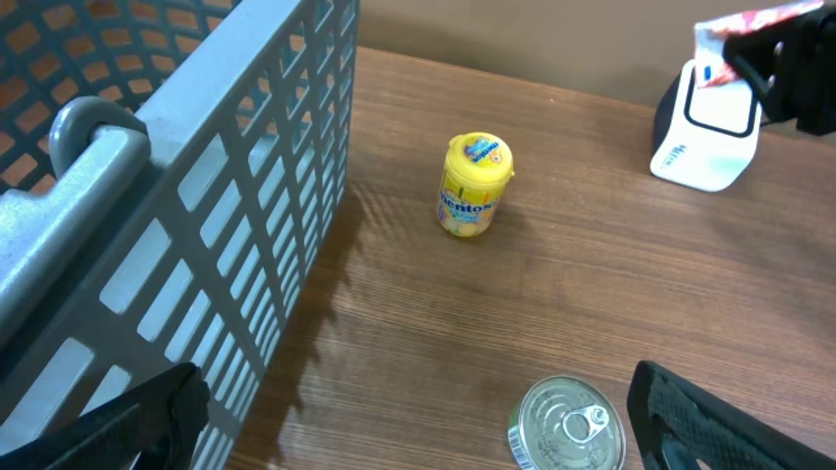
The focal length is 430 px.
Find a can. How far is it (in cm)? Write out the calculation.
Pixel: (564, 426)
Edges: (510, 423), (621, 423)
Size in pixels = 621 - 510 = 111 px
True size ≈ 7.8 cm
Depth = focal length × true size / size in pixels = 430 × 7.8 / 111 = 30.2 cm
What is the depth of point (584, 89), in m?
0.58
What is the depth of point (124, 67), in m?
0.38
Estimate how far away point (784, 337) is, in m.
0.39
